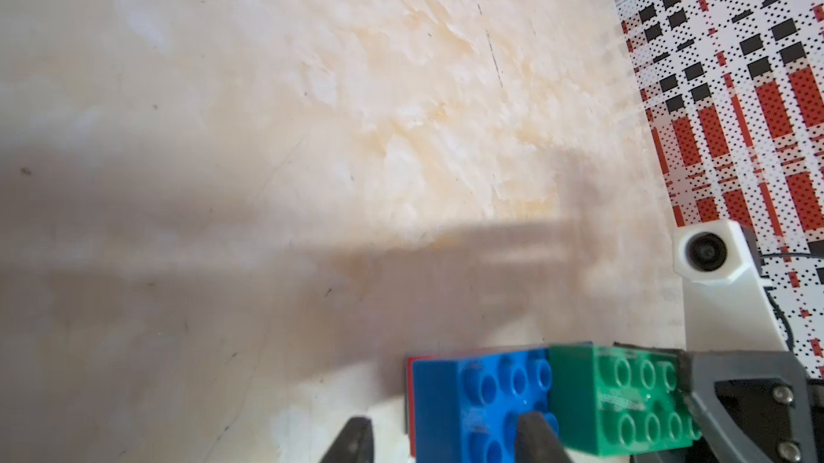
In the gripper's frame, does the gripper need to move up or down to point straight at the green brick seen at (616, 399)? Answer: Down.
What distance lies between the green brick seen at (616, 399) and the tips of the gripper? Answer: About 71 millimetres.
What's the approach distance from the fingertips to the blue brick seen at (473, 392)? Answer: About 16 millimetres.
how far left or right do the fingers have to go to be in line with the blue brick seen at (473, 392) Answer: Right: 9 millimetres.
